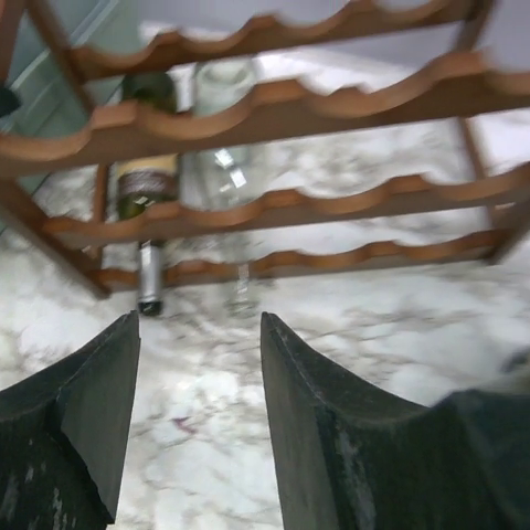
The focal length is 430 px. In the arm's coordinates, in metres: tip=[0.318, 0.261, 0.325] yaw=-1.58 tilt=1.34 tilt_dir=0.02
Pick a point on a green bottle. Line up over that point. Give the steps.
Green bottle: pixel (145, 182)
Where the gripper would land: (258, 429)
Offset right in the picture ≈ -0.098 m
Offset up in the picture ≈ 0.235 m
Picture right, in the arm's axes = (cos(yaw), sin(yaw)) = (cos(-1.58), sin(-1.58)) = (-0.009, -1.000)
Picture up, in the arm's axes = (-sin(yaw), cos(yaw)) = (1.000, -0.009)
Move = offset right * picture right + offset up * picture up = -0.098 * (-0.009, -1.000) + 0.235 * (1.000, -0.009) = (0.236, 0.096) m
Target = tip + move = (0.318, 0.261) + (0.236, 0.096) = (0.554, 0.357) m
Distance to move = sqrt(0.236^2 + 0.096^2) = 0.255 m
Lined up already (within 0.02 m)? 0.255 >= 0.02, so no
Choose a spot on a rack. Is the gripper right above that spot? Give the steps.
Rack: pixel (299, 104)
Where the gripper would land: (258, 429)
Offset right in the picture ≈ 0.049 m
Offset up in the picture ≈ 0.135 m
Picture right, in the arm's axes = (cos(yaw), sin(yaw)) = (cos(-1.58), sin(-1.58)) = (-0.009, -1.000)
Picture up, in the arm's axes = (-sin(yaw), cos(yaw)) = (1.000, -0.009)
Move = offset right * picture right + offset up * picture up = 0.049 * (-0.009, -1.000) + 0.135 * (1.000, -0.009) = (0.135, -0.050) m
Target = tip + move = (0.318, 0.261) + (0.135, -0.050) = (0.453, 0.211) m
Distance to move = sqrt(0.135^2 + (-0.050)^2) = 0.144 m
Lined up (within 0.02 m)? 0.144 >= 0.02, so no
